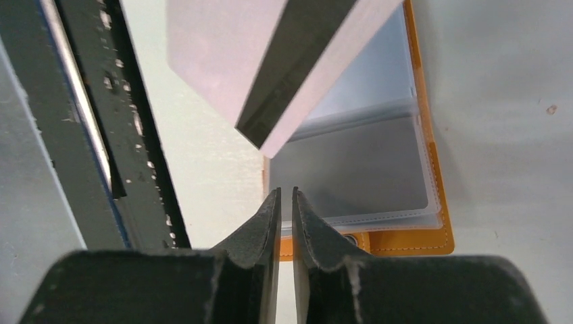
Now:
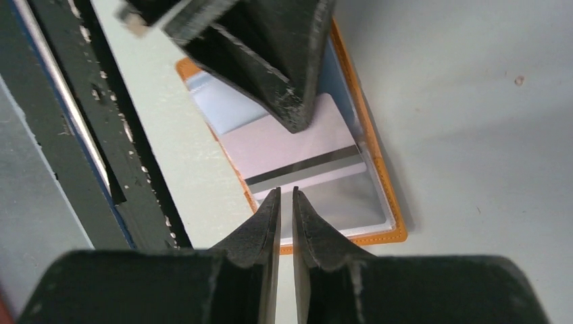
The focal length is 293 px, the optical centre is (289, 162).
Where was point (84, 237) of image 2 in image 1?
[75, 232]
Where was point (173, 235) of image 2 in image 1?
[172, 236]
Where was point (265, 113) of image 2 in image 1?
hidden
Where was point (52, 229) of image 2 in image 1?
[40, 219]
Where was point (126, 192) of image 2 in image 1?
[127, 187]
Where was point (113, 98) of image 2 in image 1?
[126, 88]
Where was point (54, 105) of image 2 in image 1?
[61, 90]
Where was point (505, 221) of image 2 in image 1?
[522, 248]
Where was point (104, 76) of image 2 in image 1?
[120, 65]
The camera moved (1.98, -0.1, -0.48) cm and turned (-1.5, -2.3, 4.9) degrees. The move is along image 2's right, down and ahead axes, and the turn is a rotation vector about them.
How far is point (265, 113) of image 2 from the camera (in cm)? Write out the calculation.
Same point in image 1: hidden, so can't triangulate
Depth by eye ≈ 18.3 cm
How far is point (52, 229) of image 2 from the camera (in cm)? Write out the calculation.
Same point in image 1: (40, 219)
Lens distortion: small
With the camera's turn undone = (40, 219) rotated by (1.5, 2.3, -4.9) degrees = (66, 229)
Parallax in x = 66 − 52 = 14 px
Pixels from centre = 66 − 289 = -223 px
Depth = (focal length × move right − pixels from centre × move ahead) / parallax = (293 × 1.98 − (-223) × (-0.48)) / 14 = (580.14 − 107.04) / 14 = 473.1 / 14 = 33.8 cm
